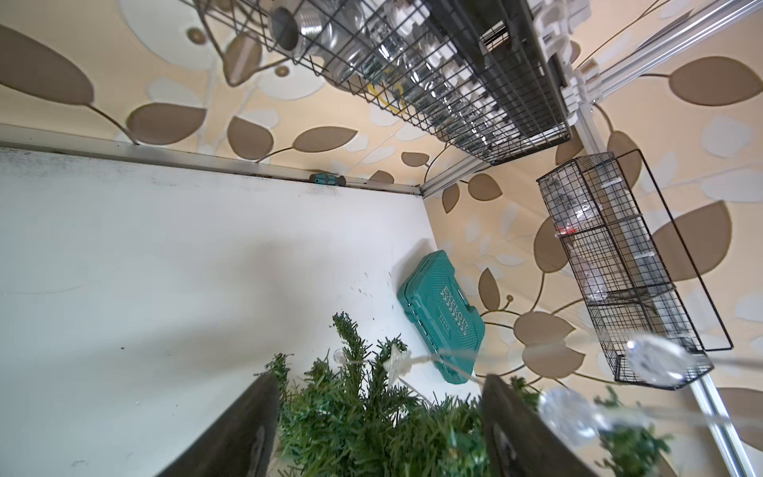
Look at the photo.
The estimated length of the big green case at (449, 323) is 25.3 cm.
